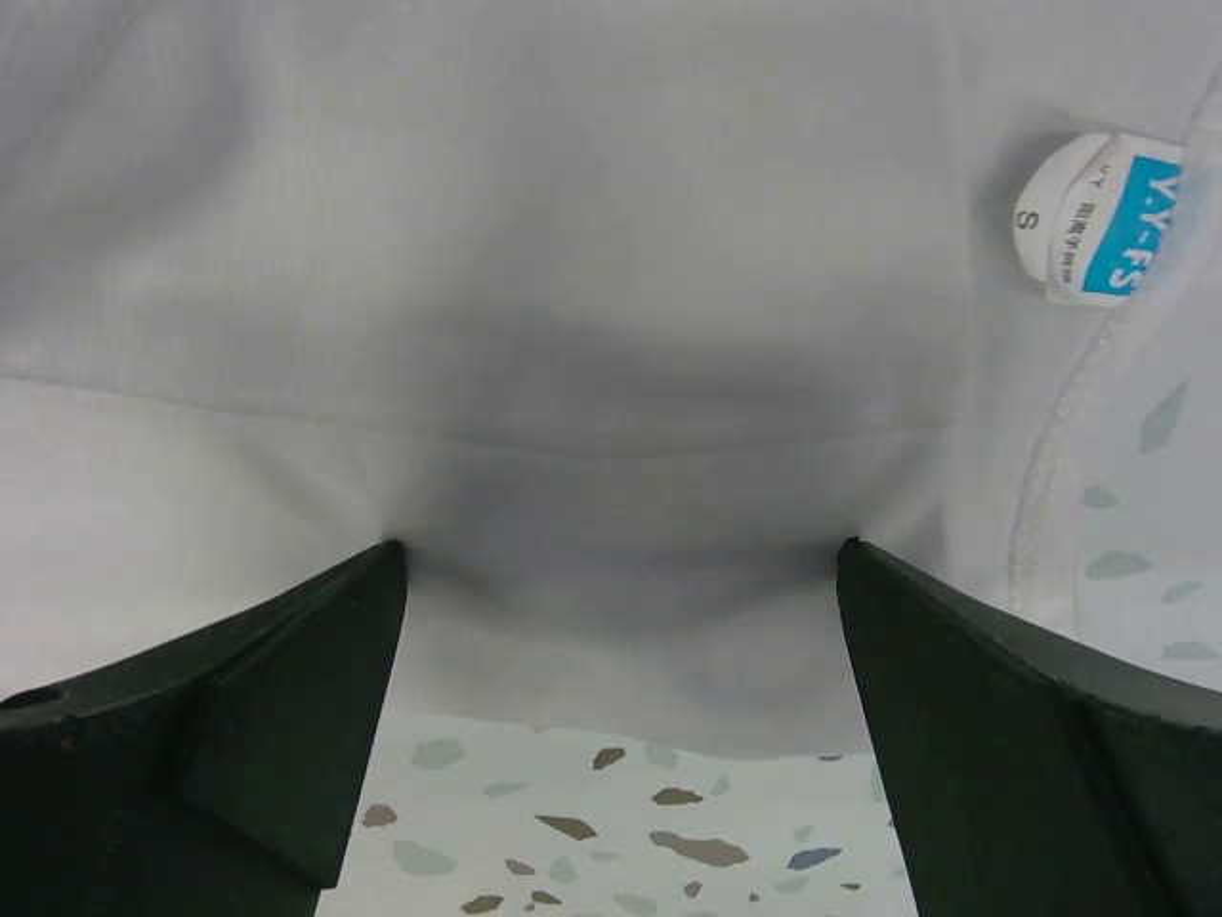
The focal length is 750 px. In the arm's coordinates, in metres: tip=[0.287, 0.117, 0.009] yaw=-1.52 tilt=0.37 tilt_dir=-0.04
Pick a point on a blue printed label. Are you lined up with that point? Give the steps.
Blue printed label: at (1138, 224)
Where the gripper would land: (618, 549)
Gap right in the picture ~ 0.084 m
Gap up in the picture ~ 0.065 m
Picture right, in the arm's axes = (cos(yaw), sin(yaw)) = (cos(-1.52), sin(-1.52)) = (0.051, -0.999)
Picture up, in the arm's axes = (-sin(yaw), cos(yaw)) = (0.999, 0.051)
Move = gap right * picture right + gap up * picture up = 0.084 * (0.051, -0.999) + 0.065 * (0.999, 0.051) = (0.069, -0.081) m
Goal = tip + move = (0.287, 0.117) + (0.069, -0.081) = (0.356, 0.036) m
Length of the move = sqrt(0.069**2 + (-0.081)**2) = 0.106 m
Lined up (within 0.02 m)? 0.106 >= 0.02, so no
